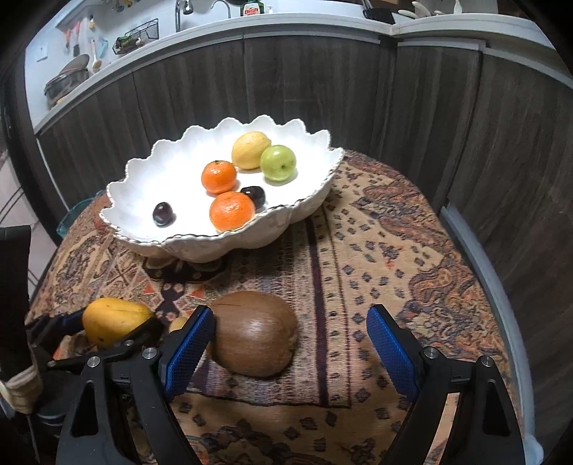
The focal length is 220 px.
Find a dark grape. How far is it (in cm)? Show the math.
Pixel: (255, 192)
Opposite edges: (248, 186), (264, 203)
Span in pixels = sqrt((264 - 248)^2 + (203 - 186)^2) = 23 px
Physical span: about 2.6 cm
Depth = focal length * physical span / span in pixels = 220 * 2.6 / 23 = 24.9 cm
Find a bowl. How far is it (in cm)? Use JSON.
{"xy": [170, 175], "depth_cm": 28.4}
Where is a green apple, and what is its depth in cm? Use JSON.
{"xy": [277, 158], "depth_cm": 25.5}
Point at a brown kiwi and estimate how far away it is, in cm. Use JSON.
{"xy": [253, 343], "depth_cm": 11.0}
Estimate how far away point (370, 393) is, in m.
0.118
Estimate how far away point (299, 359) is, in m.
0.140
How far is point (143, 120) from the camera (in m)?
0.563
